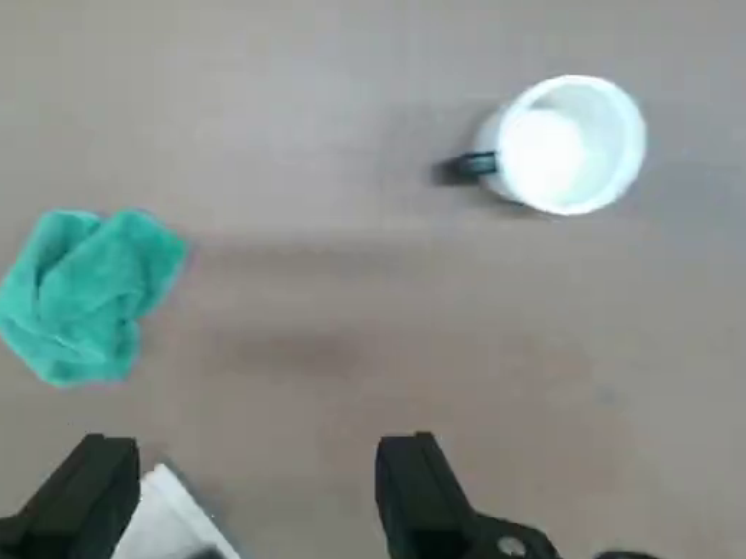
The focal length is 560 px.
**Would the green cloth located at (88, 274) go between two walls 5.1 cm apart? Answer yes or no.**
no

